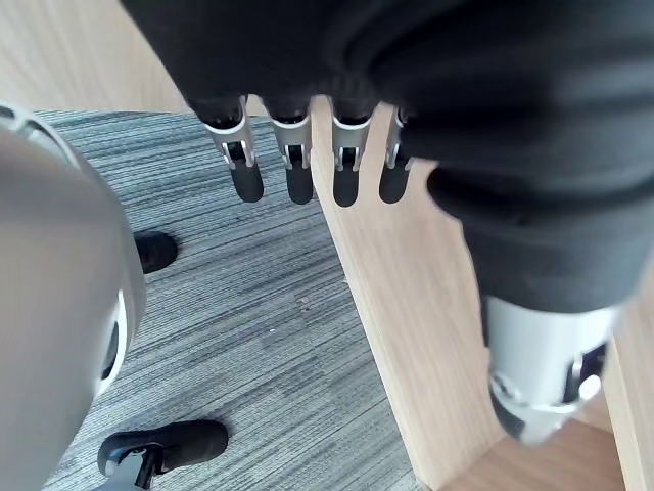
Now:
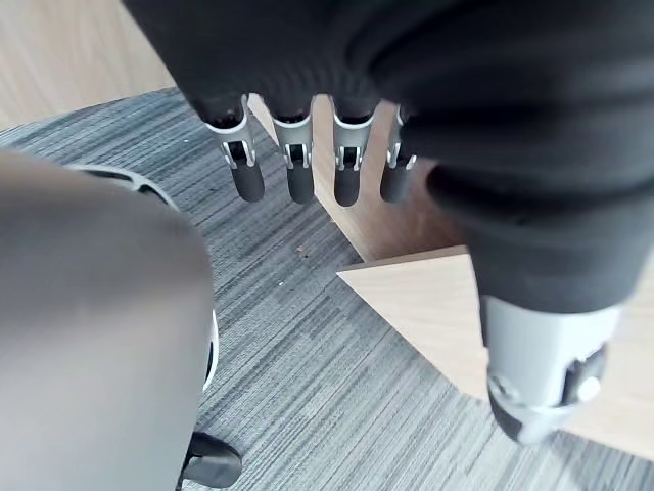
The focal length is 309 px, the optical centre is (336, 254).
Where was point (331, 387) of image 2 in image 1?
[288, 454]
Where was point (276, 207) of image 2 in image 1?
[294, 251]
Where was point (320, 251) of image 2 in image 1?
[323, 307]
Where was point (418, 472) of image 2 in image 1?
out of view
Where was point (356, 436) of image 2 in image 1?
out of view
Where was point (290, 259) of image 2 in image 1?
[290, 307]
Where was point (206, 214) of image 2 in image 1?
[224, 240]
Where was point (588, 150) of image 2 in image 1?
on the gripper
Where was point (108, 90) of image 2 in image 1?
[170, 104]
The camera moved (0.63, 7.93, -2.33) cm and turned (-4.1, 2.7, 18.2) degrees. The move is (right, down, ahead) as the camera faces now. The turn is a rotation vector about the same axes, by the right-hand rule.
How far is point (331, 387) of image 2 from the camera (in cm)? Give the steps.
Same point in image 1: (288, 454)
Lens distortion: small
With the camera's turn undone = (288, 454) rotated by (4.1, -2.7, -18.2) degrees = (335, 432)
Disparity in y = 432 - 387 = 45 px
Pixels from centre = 432 - 254 = 178 px
Depth = (focal length · move down - pixels from centre · move ahead) / disparity = (309 · 7.93 - 178 · (-2.33)) / 45 = (2450.37 - (-414.74)) / 45 = 2865.11 / 45 = 63.7 cm
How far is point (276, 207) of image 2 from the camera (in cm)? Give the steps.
Same point in image 1: (294, 251)
Lens distortion: small
With the camera's turn undone = (294, 251) rotated by (4.1, -2.7, -18.2) degrees = (277, 245)
Disparity in y = 245 - 207 = 38 px
Pixels from centre = 245 - 254 = -9 px
Depth = (focal length · move down - pixels from centre · move ahead) / disparity = (309 · 7.93 - (-9) · (-2.33)) / 38 = (2450.37 - 20.97) / 38 = 2429.4 / 38 = 63.9 cm
